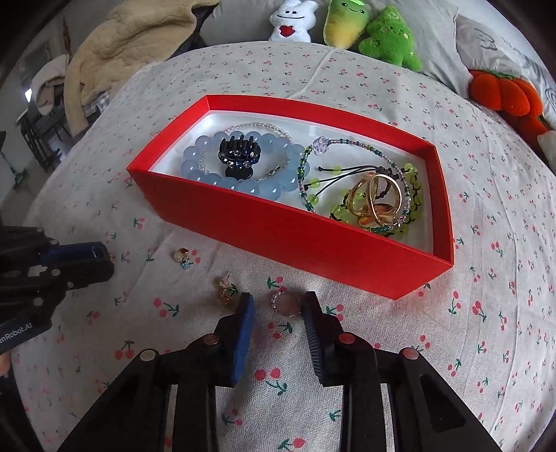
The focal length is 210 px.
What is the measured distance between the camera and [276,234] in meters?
0.101

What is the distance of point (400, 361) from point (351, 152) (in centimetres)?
11.9

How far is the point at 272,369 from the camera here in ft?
0.321

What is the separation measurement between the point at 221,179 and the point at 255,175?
0.068ft

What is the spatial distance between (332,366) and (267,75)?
36.3 centimetres

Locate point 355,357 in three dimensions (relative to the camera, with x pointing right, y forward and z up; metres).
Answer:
(0.028, 0.066, -0.041)

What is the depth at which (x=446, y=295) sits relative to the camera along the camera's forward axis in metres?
0.109

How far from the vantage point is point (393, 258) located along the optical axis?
81 mm

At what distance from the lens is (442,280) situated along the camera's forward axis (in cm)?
11.5

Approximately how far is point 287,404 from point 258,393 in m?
0.017

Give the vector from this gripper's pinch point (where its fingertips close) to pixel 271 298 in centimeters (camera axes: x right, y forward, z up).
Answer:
(-0.5, -1.1, 0.6)

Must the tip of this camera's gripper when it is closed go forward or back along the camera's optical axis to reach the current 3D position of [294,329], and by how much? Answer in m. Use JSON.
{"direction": "back", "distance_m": 0.021}

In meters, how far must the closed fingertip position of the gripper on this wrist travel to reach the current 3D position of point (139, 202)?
0.140

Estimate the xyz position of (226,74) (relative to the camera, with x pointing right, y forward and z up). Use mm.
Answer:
(-90, 272, 290)

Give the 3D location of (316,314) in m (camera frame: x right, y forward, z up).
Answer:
(0.017, 0.094, -0.032)

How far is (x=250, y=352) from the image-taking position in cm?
10.3

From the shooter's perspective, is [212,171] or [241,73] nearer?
[212,171]

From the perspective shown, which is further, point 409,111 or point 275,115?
point 409,111

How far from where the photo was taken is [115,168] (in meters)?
0.176

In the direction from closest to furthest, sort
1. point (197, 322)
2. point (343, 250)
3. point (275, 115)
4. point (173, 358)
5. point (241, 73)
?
point (173, 358) → point (343, 250) → point (197, 322) → point (275, 115) → point (241, 73)

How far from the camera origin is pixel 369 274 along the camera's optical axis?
0.099m

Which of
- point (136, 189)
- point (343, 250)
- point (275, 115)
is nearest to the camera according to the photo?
point (343, 250)

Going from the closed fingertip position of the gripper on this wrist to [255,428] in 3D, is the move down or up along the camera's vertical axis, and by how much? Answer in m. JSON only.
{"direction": "down", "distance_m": 0.058}

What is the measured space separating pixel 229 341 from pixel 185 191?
73 millimetres

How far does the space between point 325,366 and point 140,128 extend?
13.12 inches

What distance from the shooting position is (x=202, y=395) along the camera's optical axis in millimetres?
50

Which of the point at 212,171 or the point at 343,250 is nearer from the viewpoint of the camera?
the point at 343,250
